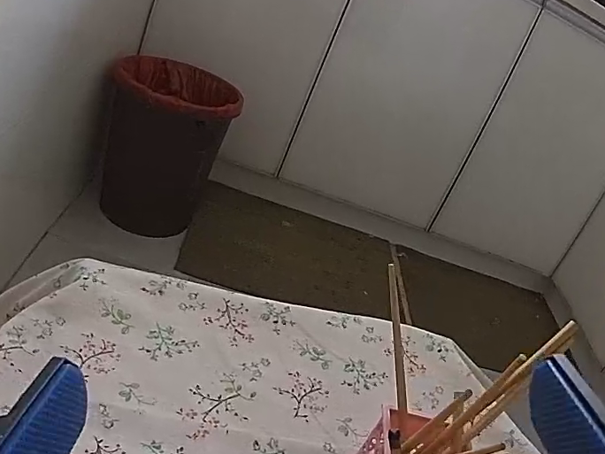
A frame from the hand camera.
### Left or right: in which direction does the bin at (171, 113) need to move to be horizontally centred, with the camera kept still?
right

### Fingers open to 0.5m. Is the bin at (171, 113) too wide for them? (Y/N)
N

